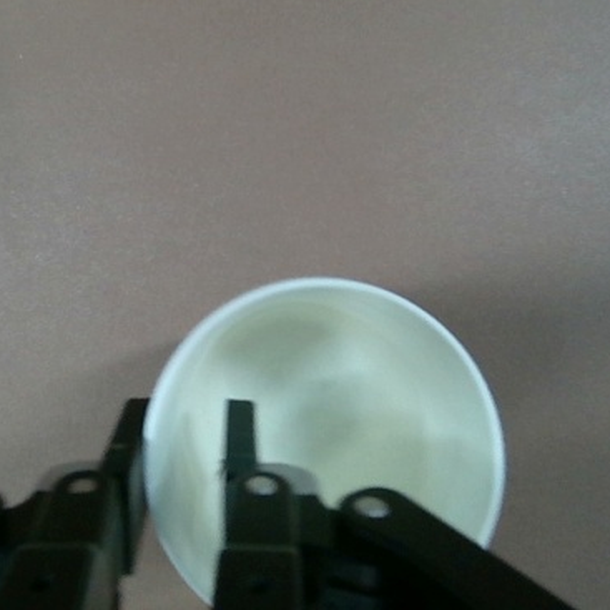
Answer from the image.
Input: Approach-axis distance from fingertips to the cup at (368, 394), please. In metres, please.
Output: 0.034m
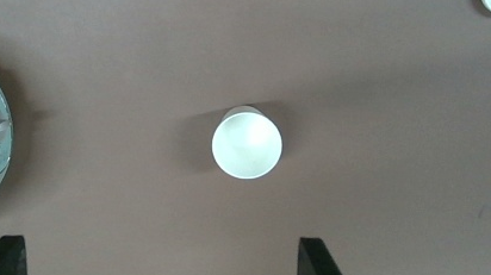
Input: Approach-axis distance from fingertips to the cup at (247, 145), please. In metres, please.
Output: 0.355m
